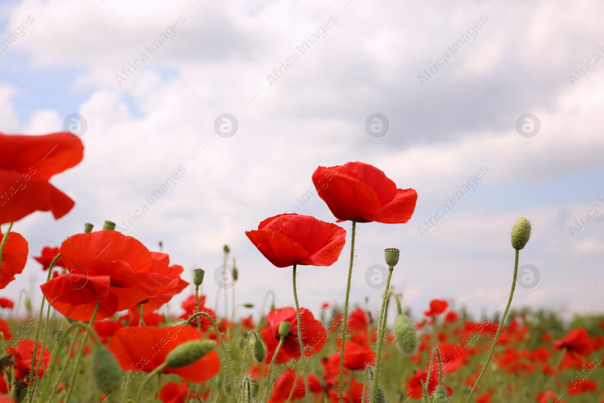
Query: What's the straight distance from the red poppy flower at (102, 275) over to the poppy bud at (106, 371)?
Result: 117 mm.
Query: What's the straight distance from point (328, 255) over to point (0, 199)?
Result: 211 mm.
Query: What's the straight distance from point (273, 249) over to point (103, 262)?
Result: 109 mm.
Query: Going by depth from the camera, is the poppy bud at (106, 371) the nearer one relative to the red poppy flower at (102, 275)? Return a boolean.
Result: True
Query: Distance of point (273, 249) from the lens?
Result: 461 mm.
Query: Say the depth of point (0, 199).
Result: 342 mm.
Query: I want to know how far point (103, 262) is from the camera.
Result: 417 mm.
